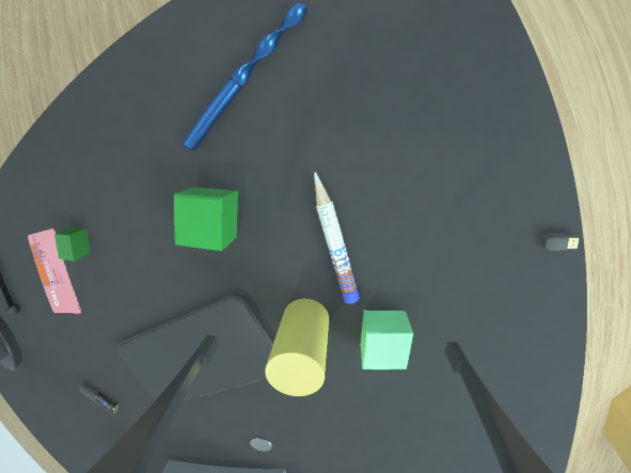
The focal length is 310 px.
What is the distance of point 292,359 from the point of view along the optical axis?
0.516ft

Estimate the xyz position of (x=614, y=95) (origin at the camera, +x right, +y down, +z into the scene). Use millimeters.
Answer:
(1108, -521, 703)

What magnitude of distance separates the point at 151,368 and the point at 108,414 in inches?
6.15

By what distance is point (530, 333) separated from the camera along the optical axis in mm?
212

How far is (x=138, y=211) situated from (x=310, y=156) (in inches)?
5.28

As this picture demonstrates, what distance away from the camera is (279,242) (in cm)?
20.7

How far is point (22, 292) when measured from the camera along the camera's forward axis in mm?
250

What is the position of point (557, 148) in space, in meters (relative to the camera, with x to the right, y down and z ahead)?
(0.172, -0.062, 0.171)

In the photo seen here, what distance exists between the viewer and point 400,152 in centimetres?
18.4

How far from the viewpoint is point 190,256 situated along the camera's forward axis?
215mm

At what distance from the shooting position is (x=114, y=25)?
0.788m

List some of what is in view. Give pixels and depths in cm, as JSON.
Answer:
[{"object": "pencil", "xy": [335, 243], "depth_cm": 19.4}, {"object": "plug", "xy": [558, 241], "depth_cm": 18.0}, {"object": "cube", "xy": [205, 218], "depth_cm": 17.3}, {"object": "coin", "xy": [261, 444], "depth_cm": 26.6}, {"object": "cylinder", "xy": [299, 349], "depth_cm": 15.9}, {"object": "block", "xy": [385, 340], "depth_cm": 18.7}]

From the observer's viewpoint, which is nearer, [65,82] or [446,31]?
[446,31]

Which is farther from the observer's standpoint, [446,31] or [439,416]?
[439,416]

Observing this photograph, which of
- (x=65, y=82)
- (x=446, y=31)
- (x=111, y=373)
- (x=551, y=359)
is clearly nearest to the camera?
(x=446, y=31)

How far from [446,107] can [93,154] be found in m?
0.259

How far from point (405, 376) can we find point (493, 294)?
96 mm

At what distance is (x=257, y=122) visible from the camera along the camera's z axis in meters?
0.186
